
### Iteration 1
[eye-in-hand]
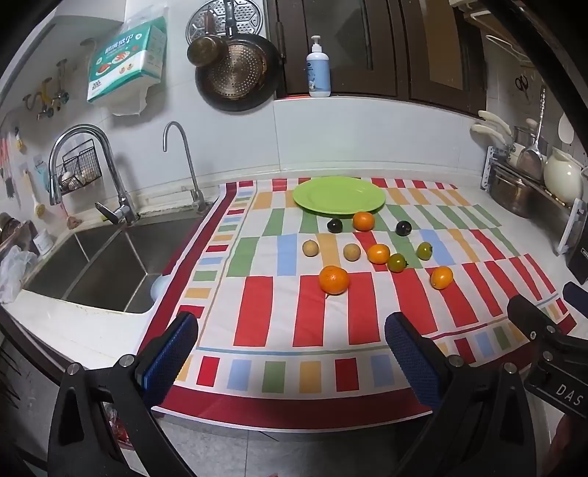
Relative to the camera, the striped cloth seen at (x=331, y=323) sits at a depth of 255 mm.
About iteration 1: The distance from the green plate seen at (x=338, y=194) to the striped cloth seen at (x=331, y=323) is 364 mm.

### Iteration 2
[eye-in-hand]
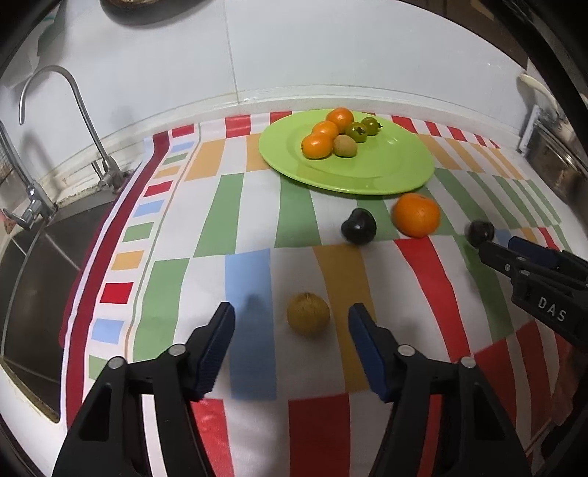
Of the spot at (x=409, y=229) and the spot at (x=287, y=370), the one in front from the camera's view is the spot at (x=287, y=370).
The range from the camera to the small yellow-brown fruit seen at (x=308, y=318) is 123 mm.
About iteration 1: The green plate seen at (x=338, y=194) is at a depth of 536 mm.

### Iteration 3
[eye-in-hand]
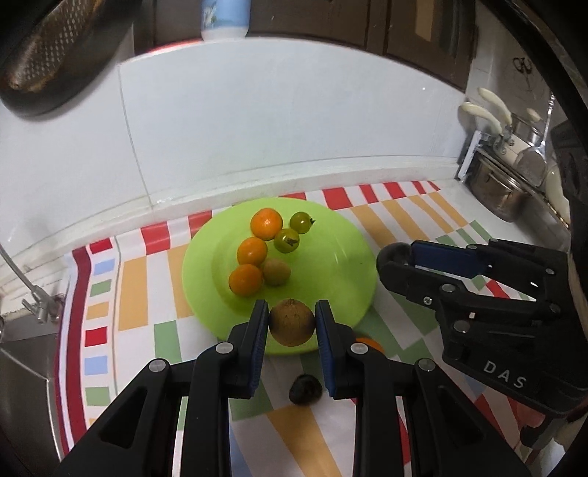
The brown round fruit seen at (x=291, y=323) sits 107 mm from the camera.
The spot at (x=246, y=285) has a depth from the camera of 216 mm.
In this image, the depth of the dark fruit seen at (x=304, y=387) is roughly 154 mm.
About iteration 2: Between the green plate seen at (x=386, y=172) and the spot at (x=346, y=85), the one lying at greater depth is the spot at (x=346, y=85).
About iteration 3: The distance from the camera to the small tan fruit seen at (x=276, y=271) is 229 mm.
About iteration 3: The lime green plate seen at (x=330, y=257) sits 269 mm from the camera.
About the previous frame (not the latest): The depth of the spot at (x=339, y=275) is 160 mm.
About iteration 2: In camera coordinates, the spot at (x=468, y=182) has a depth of 228 mm.
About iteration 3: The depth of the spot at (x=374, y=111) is 298 mm.
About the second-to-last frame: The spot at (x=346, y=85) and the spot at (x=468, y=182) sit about 243 mm from each other.
